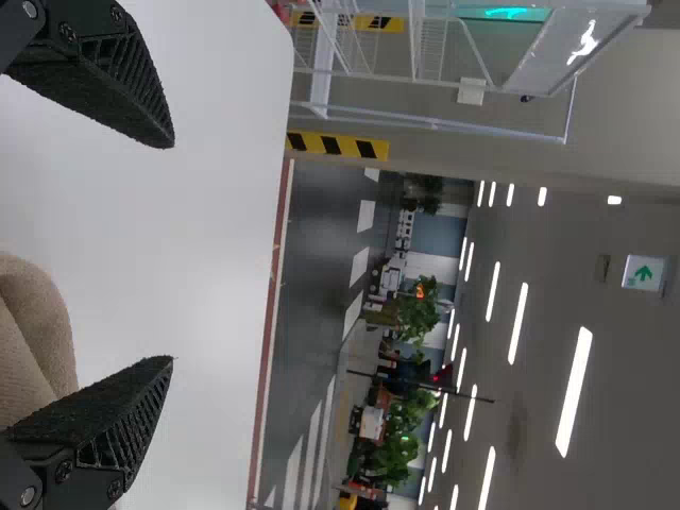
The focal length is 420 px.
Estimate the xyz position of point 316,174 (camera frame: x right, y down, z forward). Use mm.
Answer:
(-219, -720, 3950)

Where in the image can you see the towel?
[37, 330]

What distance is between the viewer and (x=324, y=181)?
4.31 metres

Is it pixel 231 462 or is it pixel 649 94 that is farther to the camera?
pixel 649 94

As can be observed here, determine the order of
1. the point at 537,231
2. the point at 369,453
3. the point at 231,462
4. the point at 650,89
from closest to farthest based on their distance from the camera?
the point at 231,462, the point at 650,89, the point at 537,231, the point at 369,453

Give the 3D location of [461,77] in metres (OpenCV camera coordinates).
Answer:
(0.596, -0.848, 2.023)

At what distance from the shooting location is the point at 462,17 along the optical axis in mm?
2024

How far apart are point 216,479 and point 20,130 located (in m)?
0.52

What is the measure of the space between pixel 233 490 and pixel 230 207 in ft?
1.47

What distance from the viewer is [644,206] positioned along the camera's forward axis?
10.565 feet

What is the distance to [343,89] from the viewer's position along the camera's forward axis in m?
2.15

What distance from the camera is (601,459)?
3.27m

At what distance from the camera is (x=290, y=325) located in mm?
3817

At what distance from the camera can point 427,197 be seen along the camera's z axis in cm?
1124.9

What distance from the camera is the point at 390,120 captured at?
82.04 inches

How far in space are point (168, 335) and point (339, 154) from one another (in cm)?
191.5

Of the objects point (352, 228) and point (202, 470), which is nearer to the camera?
point (202, 470)

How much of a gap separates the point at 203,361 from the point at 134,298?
0.17 m
